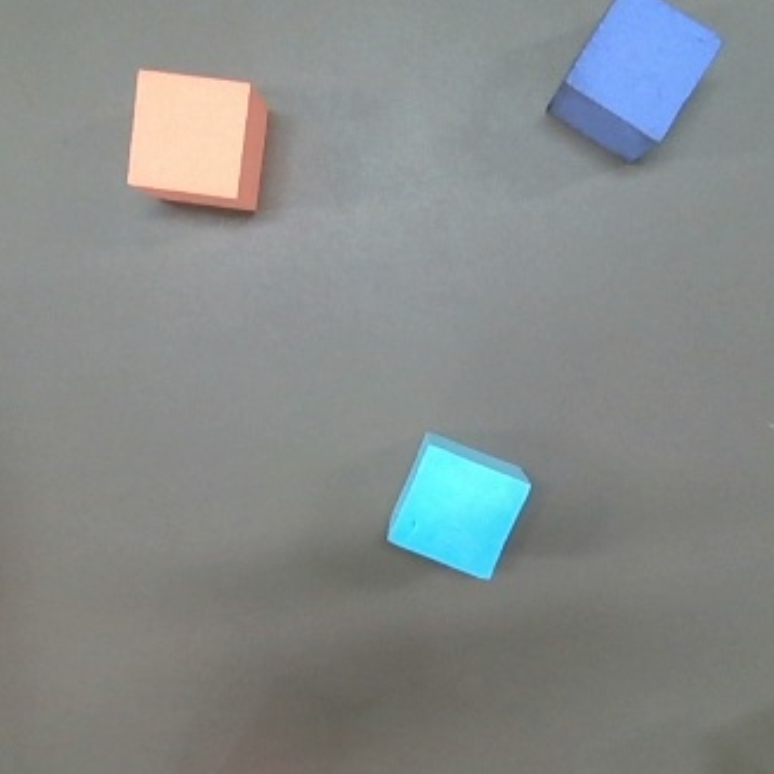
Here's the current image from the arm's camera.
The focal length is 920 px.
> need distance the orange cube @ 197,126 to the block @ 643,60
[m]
The orange cube @ 197,126 and the block @ 643,60 are 0.23 m apart.
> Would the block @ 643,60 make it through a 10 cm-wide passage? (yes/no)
yes
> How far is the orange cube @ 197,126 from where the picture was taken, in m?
Looking through the camera, the orange cube @ 197,126 is about 0.48 m away.
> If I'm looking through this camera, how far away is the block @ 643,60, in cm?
The estimated depth of the block @ 643,60 from the camera is 46 cm.
